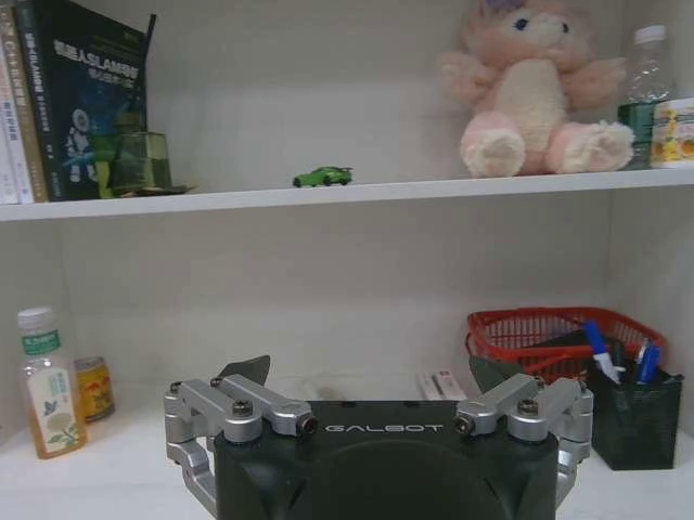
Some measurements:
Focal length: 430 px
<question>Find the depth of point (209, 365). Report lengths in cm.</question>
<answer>Maybe 79.0 cm.</answer>
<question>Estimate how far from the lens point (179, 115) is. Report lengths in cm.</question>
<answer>70.7 cm from the camera.</answer>
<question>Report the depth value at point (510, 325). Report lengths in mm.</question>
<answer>Roughly 747 mm.</answer>
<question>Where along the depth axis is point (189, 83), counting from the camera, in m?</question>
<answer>Roughly 0.696 m from the viewpoint.</answer>
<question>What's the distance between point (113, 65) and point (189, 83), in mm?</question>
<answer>About 111 mm, straight-line.</answer>
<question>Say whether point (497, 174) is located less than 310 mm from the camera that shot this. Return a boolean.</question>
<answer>false</answer>
